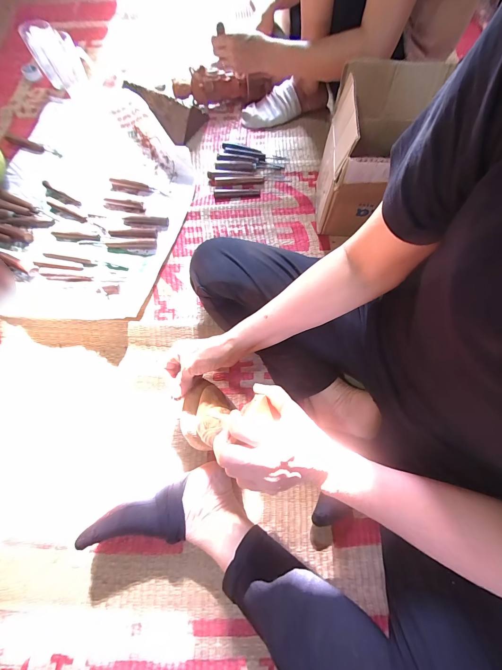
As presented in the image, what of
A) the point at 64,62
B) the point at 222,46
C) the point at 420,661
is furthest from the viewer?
the point at 64,62

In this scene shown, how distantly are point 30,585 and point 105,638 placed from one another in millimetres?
132

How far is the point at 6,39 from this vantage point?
0.763m

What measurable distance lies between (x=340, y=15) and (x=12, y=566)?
1.175 m

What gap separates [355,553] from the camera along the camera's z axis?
1.390 ft

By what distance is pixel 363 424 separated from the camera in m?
0.425

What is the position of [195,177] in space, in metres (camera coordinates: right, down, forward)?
(-0.134, -0.378, 0.671)

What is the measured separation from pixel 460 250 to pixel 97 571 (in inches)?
23.31

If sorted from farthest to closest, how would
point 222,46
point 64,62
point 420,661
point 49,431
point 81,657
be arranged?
1. point 64,62
2. point 222,46
3. point 49,431
4. point 81,657
5. point 420,661

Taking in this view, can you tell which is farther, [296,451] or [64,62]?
[64,62]

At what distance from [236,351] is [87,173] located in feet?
1.986

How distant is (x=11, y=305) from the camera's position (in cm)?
54.4

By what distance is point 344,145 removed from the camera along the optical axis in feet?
1.492

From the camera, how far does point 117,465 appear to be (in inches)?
18.71

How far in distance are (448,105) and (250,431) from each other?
0.971 feet

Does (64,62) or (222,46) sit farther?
(64,62)

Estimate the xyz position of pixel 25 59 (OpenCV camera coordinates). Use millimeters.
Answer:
(-606, -739, 749)

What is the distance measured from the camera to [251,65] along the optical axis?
2.029ft

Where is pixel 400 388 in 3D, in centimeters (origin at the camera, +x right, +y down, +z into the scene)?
(18.0, 6.5, 33.6)

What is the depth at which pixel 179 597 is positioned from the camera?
0.405 meters

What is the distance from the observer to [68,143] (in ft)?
2.241

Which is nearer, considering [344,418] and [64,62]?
[344,418]

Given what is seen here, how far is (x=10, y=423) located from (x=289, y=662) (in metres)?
0.537
